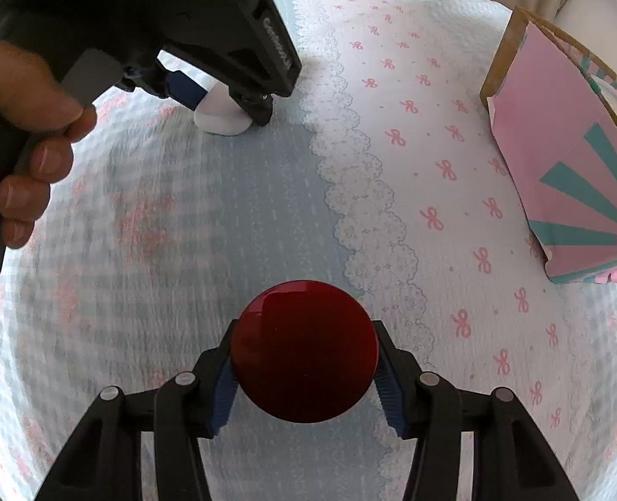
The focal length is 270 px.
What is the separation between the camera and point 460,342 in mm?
110

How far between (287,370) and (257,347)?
12 millimetres

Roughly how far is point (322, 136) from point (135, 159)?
137 millimetres

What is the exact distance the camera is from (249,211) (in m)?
0.14

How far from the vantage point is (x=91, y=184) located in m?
0.16

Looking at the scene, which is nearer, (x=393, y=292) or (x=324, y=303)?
(x=324, y=303)

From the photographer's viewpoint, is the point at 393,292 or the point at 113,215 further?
the point at 113,215

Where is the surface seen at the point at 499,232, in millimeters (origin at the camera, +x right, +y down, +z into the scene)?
(111, -11, 126)

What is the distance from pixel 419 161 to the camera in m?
0.14

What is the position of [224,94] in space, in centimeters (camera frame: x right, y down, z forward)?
(-5.5, -10.4, 14.9)

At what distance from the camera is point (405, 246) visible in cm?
12.7

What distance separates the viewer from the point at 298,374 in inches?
3.10

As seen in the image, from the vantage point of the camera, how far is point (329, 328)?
0.271 ft

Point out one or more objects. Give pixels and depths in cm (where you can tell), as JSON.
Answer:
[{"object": "pink box", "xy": [567, 171]}, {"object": "bedspread", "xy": [270, 206], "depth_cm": 13.8}]

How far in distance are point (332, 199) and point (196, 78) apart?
173 millimetres

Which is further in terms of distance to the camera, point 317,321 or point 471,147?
point 471,147

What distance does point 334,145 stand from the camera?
14.8cm

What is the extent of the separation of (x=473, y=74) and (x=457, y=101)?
0.211ft
